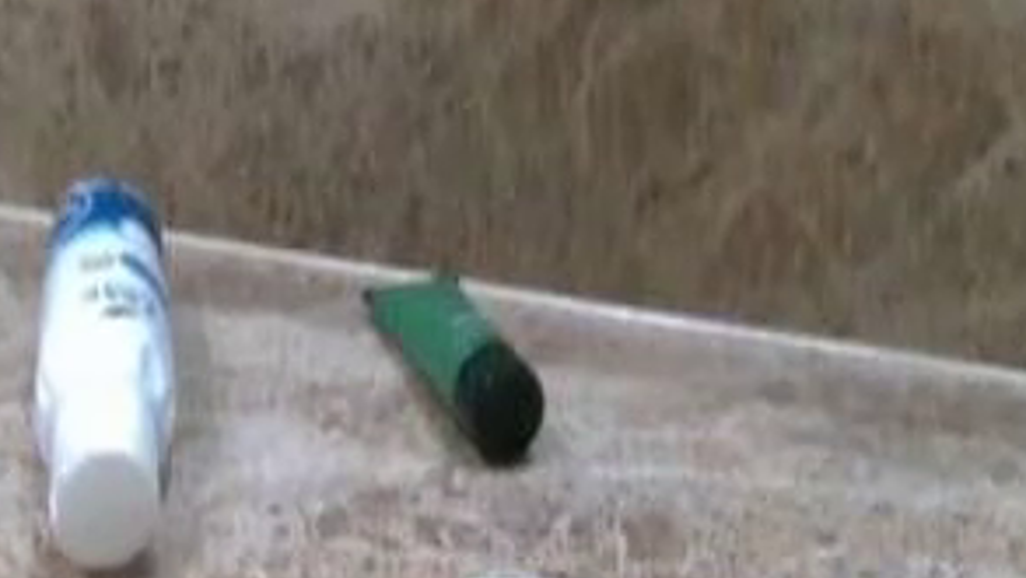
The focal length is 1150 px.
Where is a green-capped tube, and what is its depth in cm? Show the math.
Pixel: (463, 369)
Edge pixels: (425, 389), (495, 330)
Apparent size = √((495 − 425)² + (389 − 330)²) = 92 px
Actual size ≈ 2.9 cm
Depth = focal length × actual size ÷ apparent size = 1150 × 2.9 ÷ 92 = 36.2 cm
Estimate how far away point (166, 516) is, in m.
0.32
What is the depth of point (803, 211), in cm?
43.0
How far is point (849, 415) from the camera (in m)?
0.40
